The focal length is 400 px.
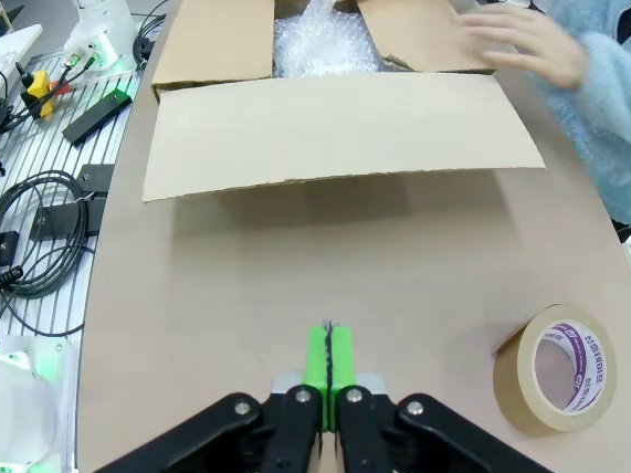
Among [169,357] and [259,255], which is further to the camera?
[259,255]

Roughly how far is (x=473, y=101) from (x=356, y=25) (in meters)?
0.200

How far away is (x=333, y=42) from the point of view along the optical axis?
0.430 m

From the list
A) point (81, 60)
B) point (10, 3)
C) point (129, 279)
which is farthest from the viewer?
point (10, 3)

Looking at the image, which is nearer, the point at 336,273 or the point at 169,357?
the point at 169,357

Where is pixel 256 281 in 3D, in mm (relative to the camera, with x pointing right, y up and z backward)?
(-54, -41, -356)

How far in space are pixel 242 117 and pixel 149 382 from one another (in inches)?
9.59

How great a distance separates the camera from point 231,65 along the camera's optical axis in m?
0.358

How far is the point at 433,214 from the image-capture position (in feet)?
1.297

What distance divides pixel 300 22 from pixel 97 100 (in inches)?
20.49

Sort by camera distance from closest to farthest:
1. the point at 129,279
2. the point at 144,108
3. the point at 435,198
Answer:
the point at 129,279 → the point at 435,198 → the point at 144,108

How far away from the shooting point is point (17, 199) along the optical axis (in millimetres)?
585

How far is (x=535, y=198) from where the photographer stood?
405 mm

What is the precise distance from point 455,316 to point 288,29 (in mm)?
381

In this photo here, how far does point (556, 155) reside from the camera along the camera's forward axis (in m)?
0.440

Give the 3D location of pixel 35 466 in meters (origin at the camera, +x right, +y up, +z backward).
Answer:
(-0.363, -0.301, -0.355)

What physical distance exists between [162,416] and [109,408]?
52 mm

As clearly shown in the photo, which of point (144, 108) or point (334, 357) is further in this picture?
point (144, 108)

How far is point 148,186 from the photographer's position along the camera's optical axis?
289 millimetres

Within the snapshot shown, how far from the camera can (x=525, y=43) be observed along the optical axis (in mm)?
337

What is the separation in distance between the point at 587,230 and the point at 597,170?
204 millimetres

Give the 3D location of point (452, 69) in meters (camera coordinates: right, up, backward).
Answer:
(0.140, 0.170, -0.360)

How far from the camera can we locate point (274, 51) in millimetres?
423
